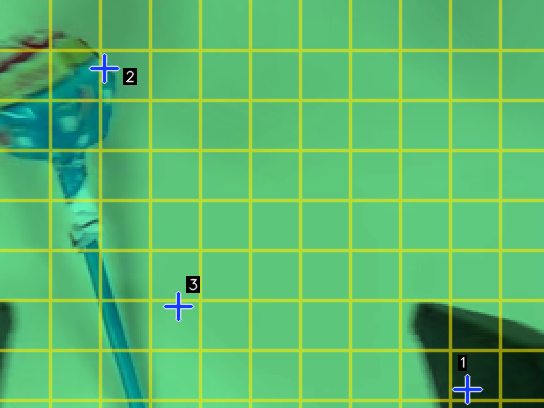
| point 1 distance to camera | 91 mm |
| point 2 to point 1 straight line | 88 mm |
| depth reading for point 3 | 144 mm |
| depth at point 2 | 126 mm |
